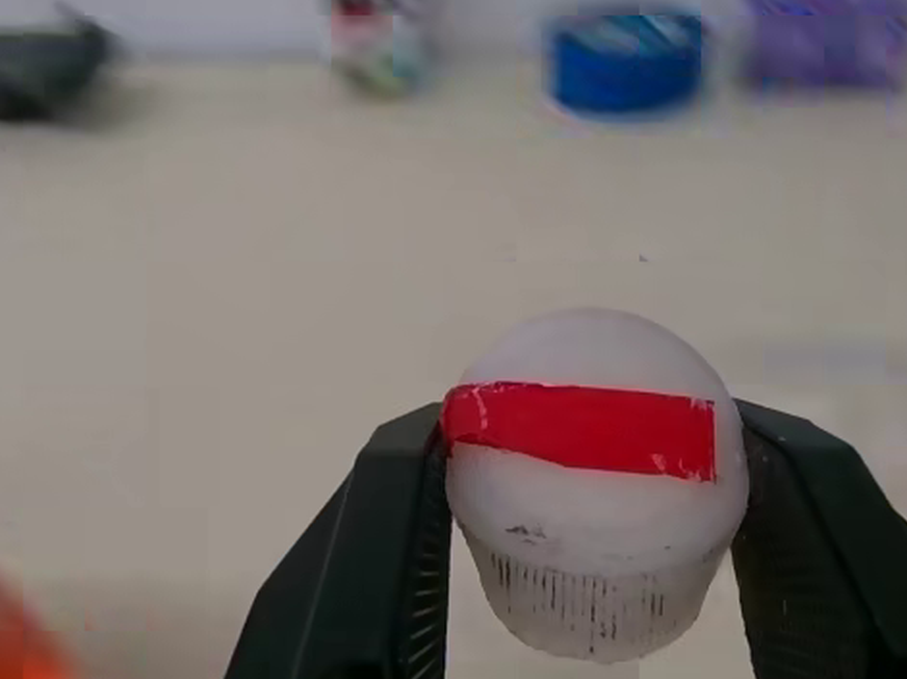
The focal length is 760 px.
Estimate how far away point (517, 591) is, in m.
0.08
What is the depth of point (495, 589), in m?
0.08
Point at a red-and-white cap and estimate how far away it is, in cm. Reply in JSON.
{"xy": [592, 537], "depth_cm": 7.4}
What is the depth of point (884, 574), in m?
0.06
